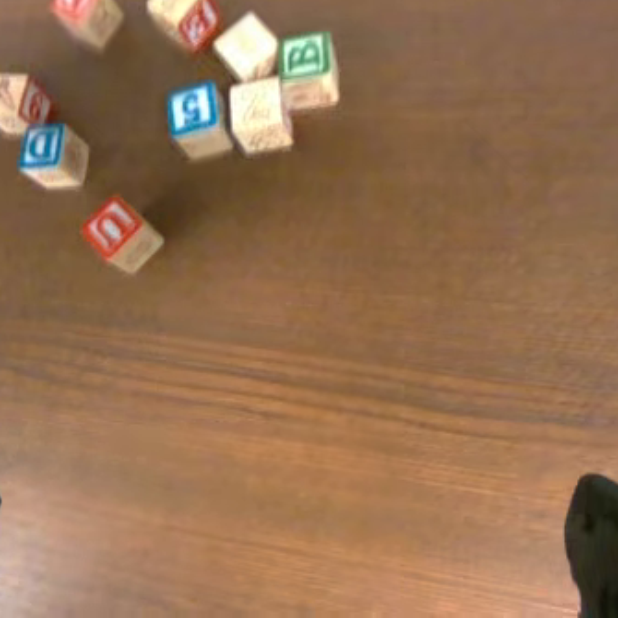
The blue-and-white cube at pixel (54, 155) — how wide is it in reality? approx. 4 cm
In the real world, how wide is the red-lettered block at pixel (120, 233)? approx. 4 cm
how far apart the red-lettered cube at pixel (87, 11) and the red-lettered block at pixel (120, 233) approx. 17 cm
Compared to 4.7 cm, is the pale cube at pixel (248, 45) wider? no
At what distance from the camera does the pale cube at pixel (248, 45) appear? approx. 36 cm
